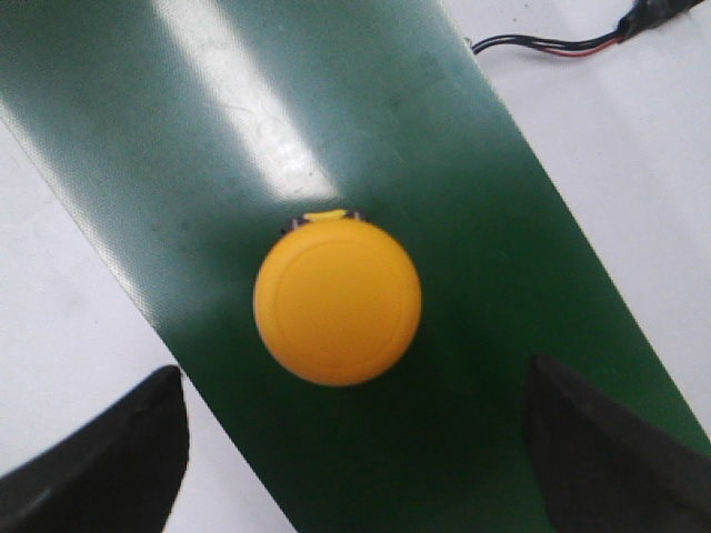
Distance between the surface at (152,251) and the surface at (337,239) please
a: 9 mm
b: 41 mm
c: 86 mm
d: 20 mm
c
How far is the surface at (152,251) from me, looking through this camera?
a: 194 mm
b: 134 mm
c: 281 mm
a
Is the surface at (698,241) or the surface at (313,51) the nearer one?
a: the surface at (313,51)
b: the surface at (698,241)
a
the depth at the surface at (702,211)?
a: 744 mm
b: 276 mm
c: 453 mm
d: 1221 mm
b
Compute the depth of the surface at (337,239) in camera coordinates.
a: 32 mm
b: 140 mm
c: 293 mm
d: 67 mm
b
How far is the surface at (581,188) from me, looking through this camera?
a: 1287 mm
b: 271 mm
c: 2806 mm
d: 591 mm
b
